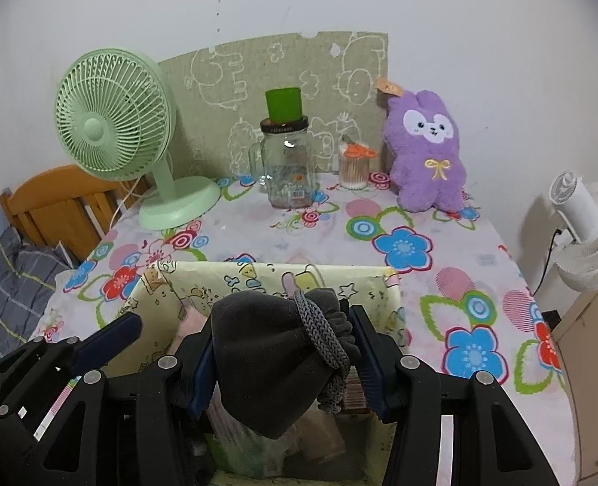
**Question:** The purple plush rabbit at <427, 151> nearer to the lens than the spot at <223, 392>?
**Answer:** no

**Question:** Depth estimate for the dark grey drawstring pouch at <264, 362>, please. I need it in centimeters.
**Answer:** approx. 8.3 centimeters

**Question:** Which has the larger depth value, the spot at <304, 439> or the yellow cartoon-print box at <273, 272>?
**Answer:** the yellow cartoon-print box at <273, 272>

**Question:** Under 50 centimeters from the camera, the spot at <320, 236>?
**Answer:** yes

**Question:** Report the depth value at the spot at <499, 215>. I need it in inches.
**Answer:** approx. 21.0 inches

